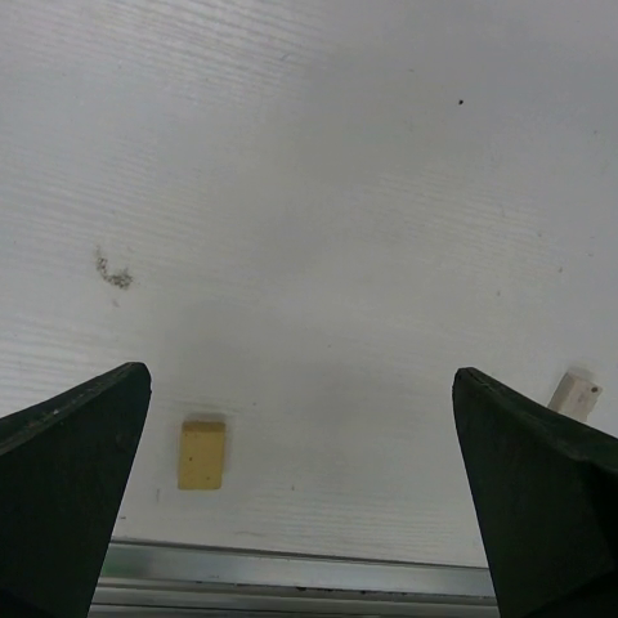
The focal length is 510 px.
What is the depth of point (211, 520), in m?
0.274
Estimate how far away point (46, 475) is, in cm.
9.5
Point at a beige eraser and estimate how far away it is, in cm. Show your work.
Location: (200, 444)
Edges: (199, 488), (203, 421)
Size in the image = sqrt((203 - 199)**2 + (488 - 421)**2) = 67 px
Actual size ~ 3.4 cm
Depth = focal length * actual size / size in the image = 510 * 3.4 / 67 = 25.9 cm
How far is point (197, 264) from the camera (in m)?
0.240
